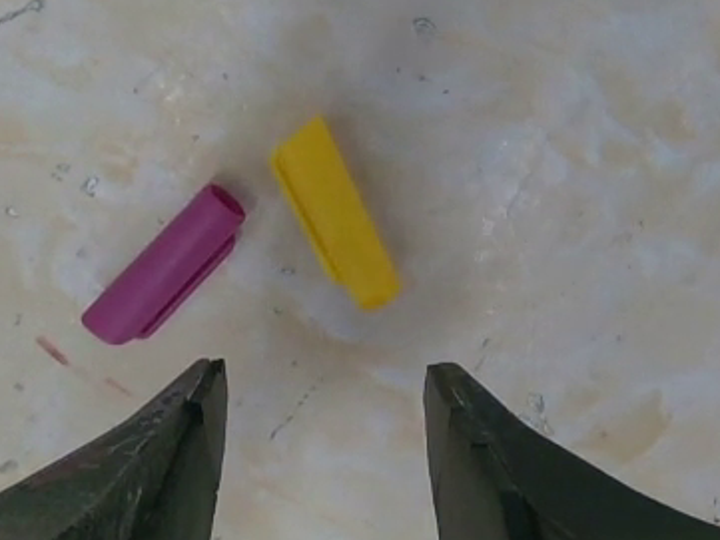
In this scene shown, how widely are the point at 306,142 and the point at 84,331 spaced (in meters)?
0.070

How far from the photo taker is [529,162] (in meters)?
0.167

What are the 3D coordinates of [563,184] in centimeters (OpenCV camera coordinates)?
(4.4, -1.9, 16.9)

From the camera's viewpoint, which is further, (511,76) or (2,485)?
(2,485)

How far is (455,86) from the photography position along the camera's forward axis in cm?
16.1

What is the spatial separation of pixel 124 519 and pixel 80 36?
0.112m

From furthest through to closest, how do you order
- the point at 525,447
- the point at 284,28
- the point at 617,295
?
the point at 617,295, the point at 284,28, the point at 525,447

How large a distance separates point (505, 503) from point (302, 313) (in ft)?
0.338

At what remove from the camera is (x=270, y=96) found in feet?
0.528

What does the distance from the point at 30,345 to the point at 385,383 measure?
83mm

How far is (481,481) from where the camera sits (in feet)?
0.298

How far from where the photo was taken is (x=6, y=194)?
167 mm

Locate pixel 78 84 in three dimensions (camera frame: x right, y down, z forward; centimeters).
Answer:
(-5.8, -3.8, 15.9)

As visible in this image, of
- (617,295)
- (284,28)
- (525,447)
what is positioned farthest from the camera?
(617,295)

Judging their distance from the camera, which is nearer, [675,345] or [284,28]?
[284,28]

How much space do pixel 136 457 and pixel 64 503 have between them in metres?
0.014

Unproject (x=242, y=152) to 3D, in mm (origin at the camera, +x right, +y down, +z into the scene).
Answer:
(-25, -25, 165)

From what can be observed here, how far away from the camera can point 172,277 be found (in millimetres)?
166

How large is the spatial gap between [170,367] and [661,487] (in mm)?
124

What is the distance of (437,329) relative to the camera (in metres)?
0.180

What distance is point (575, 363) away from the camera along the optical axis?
18.4 centimetres

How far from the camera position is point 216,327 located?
0.179 meters
